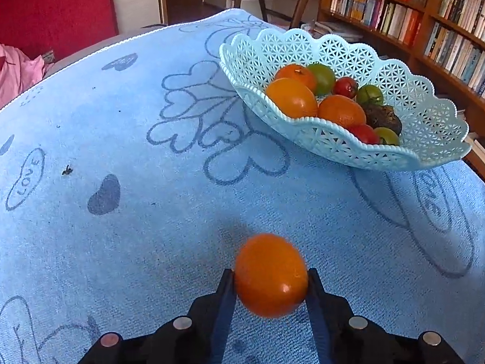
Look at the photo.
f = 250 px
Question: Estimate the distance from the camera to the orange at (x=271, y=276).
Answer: 10.3 centimeters.

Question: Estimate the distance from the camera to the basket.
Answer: 18.4 centimeters.

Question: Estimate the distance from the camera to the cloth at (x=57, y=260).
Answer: 12.7 centimeters.

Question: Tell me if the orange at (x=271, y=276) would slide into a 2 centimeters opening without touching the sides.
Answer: No.

